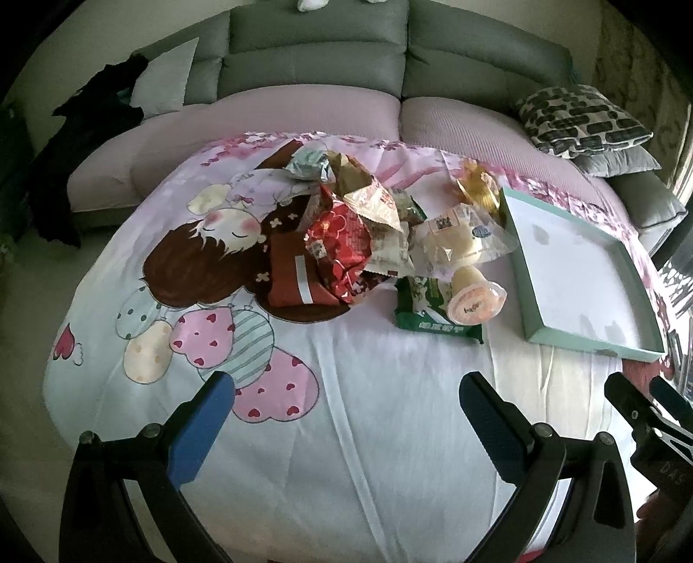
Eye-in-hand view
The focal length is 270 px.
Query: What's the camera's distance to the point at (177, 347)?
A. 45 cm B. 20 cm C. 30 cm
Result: B. 20 cm
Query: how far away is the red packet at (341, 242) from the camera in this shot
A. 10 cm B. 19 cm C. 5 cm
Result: B. 19 cm
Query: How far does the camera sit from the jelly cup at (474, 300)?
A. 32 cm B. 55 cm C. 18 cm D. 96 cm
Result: C. 18 cm
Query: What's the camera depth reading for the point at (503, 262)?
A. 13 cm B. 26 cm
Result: B. 26 cm
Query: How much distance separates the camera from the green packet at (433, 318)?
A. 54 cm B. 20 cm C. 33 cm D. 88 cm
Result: B. 20 cm
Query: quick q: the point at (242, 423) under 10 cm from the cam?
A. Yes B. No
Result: B. No
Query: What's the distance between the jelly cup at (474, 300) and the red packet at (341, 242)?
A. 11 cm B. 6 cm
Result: A. 11 cm
